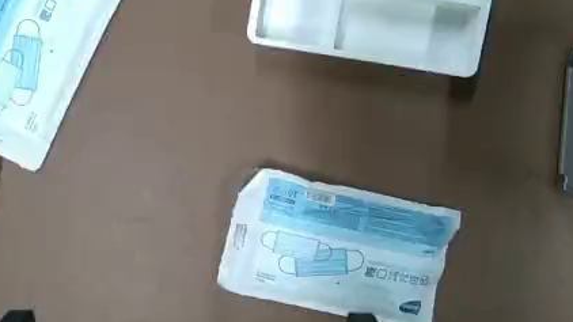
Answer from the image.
> Robot self-check: advance 0.6 m in gripper direction; still short of the flat printed packet at 338,250?
Nope.
> sideways move needed to align with the flat printed packet at 338,250? Answer in a sentence.
It's 0.127 m to the right.
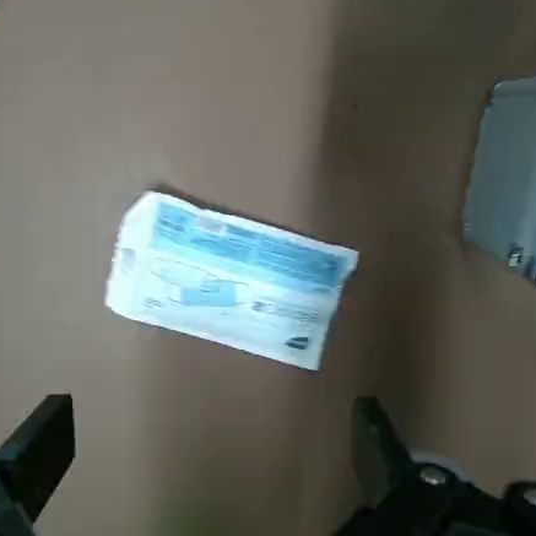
> Robot self-check: advance 0.8 m in gripper direction; still short of the packet?
Nope.
